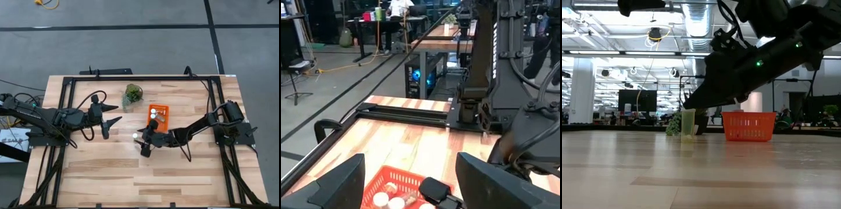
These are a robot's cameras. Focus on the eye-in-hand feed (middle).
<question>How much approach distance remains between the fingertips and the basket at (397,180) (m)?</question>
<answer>0.297</answer>
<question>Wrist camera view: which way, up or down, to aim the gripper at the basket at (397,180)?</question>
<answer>down</answer>
